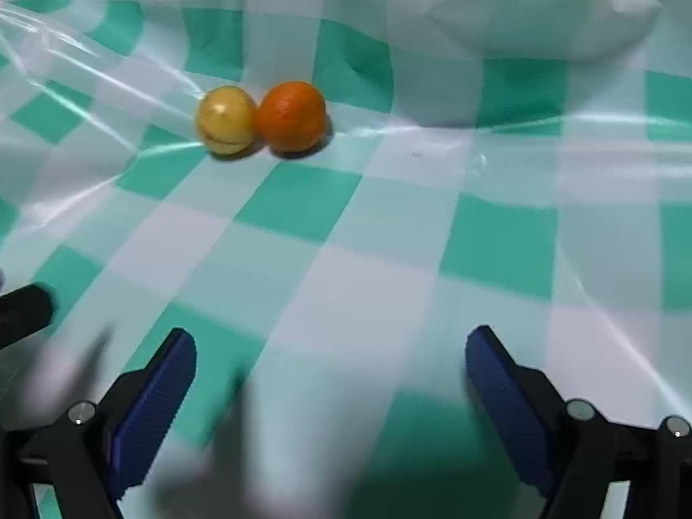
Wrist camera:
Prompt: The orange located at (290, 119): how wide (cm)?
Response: Best guess: 4.3 cm.

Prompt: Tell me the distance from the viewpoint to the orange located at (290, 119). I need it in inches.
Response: Depth: 8.5 in.

